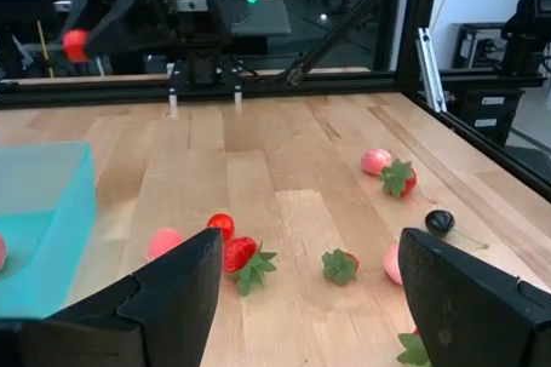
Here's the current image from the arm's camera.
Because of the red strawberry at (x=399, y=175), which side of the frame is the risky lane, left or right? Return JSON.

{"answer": "right"}

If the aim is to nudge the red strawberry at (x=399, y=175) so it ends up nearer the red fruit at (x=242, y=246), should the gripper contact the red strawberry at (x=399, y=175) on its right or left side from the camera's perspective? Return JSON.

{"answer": "right"}

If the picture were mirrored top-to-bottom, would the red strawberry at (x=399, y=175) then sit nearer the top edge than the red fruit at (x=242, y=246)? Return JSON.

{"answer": "no"}

